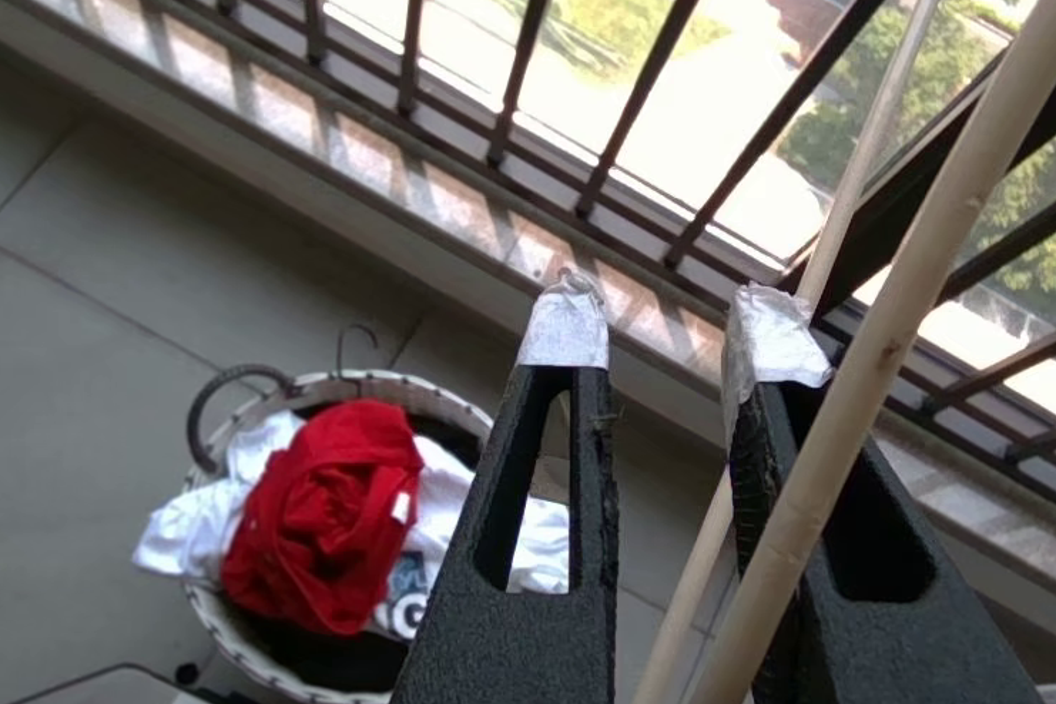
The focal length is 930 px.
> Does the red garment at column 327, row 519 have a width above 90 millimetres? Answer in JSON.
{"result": true}
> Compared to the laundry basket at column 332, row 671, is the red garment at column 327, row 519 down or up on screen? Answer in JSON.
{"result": "up"}
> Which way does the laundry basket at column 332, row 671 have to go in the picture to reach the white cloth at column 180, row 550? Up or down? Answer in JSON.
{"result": "up"}
